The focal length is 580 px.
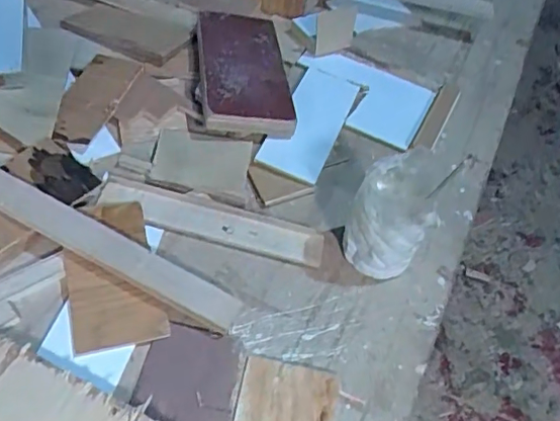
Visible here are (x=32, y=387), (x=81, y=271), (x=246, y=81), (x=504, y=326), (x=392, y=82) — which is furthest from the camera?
(x=504, y=326)

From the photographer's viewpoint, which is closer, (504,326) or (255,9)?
(255,9)

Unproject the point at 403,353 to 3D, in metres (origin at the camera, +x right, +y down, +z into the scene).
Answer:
(0.099, 0.115, 0.461)

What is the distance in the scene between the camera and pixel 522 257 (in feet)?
4.207

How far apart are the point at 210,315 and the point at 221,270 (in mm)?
48

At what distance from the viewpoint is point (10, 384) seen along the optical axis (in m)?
0.394

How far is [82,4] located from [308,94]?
11.95 inches

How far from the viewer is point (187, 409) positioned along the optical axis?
1.349 ft

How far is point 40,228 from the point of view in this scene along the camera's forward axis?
47.1 cm

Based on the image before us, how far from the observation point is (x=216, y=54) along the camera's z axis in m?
0.590

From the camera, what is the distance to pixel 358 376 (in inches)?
17.53

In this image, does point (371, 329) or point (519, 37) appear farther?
point (519, 37)

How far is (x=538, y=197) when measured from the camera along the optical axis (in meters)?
1.428

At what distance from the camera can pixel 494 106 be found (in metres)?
0.677

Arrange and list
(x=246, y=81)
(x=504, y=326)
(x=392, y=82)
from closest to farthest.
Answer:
(x=246, y=81)
(x=392, y=82)
(x=504, y=326)

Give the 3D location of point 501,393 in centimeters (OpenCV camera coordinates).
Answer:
(41.4, 34.1, 107.4)

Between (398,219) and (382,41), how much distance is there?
0.347m

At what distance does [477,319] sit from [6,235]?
38.30 inches

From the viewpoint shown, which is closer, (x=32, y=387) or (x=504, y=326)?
(x=32, y=387)

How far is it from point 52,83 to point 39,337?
0.913 feet

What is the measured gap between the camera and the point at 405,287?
0.502m

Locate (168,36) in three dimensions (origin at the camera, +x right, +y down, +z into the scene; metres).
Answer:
(-0.126, -0.196, 0.651)

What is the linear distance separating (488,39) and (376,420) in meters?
0.543
